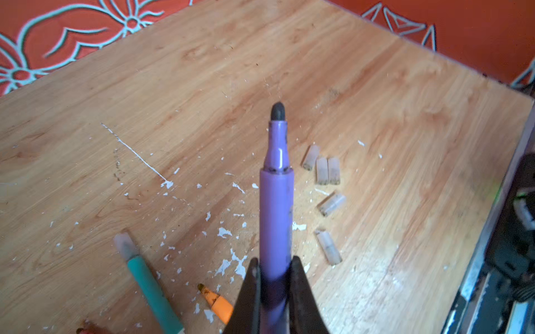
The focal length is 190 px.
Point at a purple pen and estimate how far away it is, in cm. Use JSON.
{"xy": [275, 173], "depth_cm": 7.7}
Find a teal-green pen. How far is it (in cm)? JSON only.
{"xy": [162, 303], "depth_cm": 20.1}
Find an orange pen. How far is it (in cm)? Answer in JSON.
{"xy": [221, 307], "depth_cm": 19.7}
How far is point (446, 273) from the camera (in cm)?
22.2
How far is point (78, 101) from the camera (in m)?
0.340
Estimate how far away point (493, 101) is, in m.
0.338
